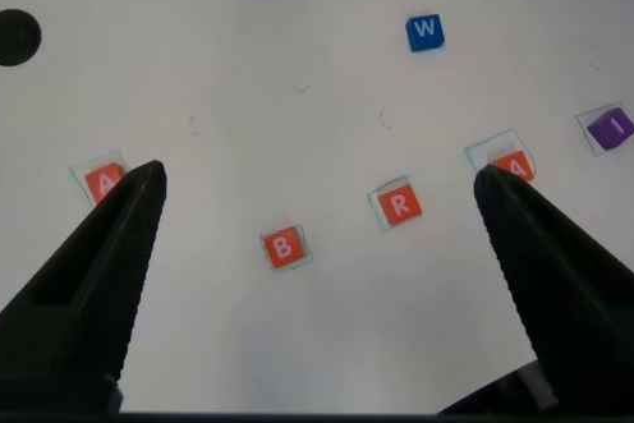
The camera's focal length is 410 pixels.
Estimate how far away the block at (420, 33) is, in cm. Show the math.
Real size ~ 3.4 cm
Endpoints: (408, 36), (441, 29)
Size in pixels = sqrt((441 - 408)**2 + (36 - 29)**2) = 34 px
Distance from the camera = focal length * real size / size in pixels = 410 * 3.4 / 34 = 41.0 cm
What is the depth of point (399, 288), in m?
0.385
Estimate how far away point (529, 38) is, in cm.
42.1
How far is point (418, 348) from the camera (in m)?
0.379
